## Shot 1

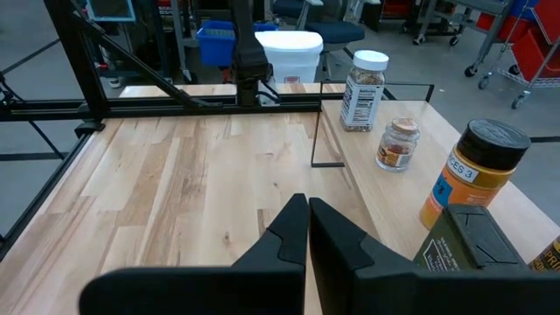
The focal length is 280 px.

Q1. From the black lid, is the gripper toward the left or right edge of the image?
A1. left

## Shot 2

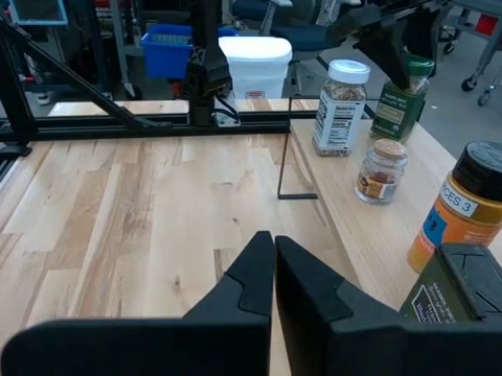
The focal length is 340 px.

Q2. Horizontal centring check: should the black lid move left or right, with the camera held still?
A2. left

